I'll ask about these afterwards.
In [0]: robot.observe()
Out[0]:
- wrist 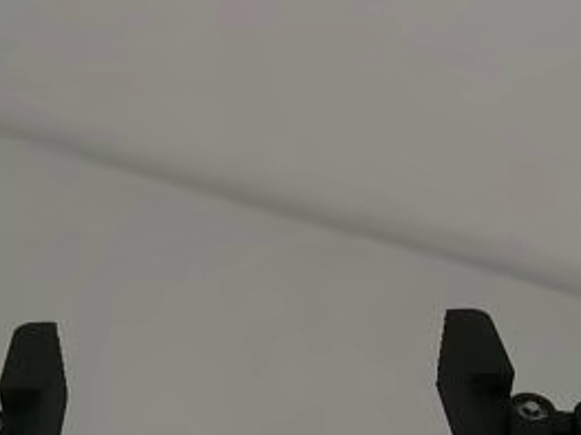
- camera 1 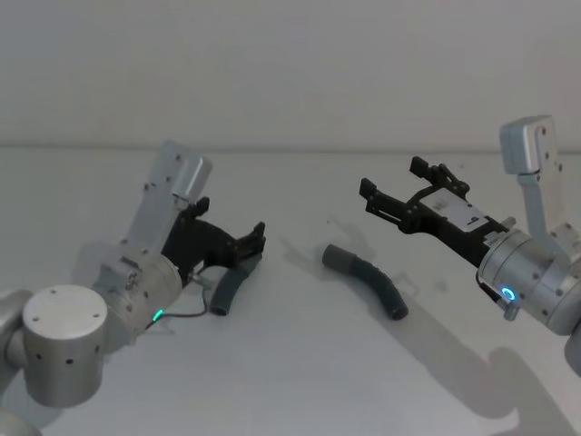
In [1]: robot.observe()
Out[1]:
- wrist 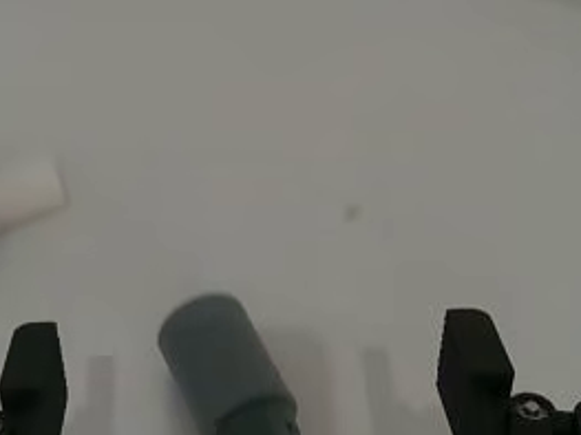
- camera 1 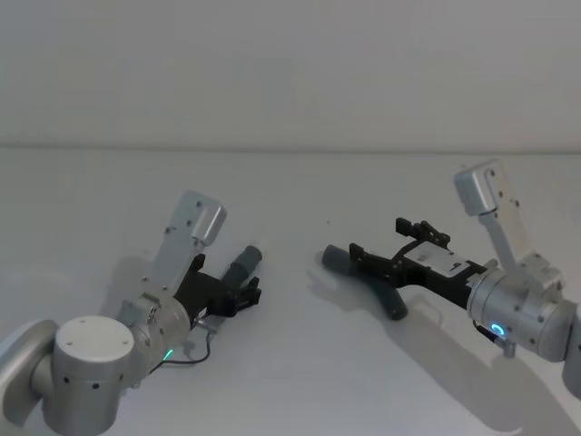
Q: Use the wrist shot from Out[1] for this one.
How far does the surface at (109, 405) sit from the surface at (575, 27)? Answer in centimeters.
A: 24.8 centimetres.
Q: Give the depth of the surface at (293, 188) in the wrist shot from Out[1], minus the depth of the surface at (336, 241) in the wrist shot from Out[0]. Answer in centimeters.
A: -24.7 centimetres.
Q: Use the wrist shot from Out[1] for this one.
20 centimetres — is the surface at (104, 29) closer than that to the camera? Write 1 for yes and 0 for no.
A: 0
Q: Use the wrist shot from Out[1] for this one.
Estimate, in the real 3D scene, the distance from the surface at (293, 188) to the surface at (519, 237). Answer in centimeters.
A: 7.7 centimetres.
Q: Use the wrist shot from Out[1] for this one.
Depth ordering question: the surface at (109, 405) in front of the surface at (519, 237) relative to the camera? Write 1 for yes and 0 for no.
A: 1
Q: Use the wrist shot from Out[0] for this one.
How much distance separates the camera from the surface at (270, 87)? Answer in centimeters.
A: 56.5 centimetres.
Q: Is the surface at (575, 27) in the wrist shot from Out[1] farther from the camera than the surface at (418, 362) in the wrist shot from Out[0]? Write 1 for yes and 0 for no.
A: 0
